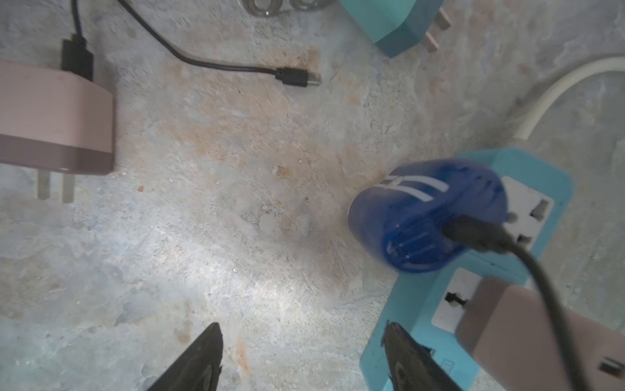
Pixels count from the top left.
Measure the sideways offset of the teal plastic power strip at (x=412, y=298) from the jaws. right 6.5 cm
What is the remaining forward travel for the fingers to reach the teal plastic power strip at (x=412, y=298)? 3.2 cm
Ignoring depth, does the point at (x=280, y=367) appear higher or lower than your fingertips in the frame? lower
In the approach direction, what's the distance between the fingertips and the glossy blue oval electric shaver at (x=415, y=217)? 0.8 cm
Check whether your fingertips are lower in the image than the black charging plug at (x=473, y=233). yes
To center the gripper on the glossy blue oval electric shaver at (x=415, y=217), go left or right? right
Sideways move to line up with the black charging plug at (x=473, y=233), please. right 5.5 cm
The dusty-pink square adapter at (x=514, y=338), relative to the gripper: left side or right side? right
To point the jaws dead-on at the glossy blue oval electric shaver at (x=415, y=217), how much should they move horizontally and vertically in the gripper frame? right 4.1 cm; up 4.9 cm
